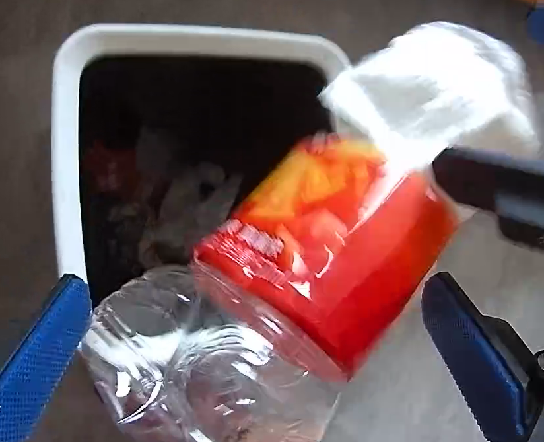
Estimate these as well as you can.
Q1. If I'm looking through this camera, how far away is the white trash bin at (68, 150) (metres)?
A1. Approximately 0.205 metres.

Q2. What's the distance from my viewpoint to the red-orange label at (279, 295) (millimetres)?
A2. Depth: 93 millimetres.

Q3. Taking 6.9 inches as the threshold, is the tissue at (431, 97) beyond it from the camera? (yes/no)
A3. no

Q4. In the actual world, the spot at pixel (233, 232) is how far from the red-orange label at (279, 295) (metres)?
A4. The distance is about 0.023 metres.

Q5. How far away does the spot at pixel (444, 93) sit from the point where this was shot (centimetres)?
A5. Roughly 12.8 centimetres from the viewpoint.

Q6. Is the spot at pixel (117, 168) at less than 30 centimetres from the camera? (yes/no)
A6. no

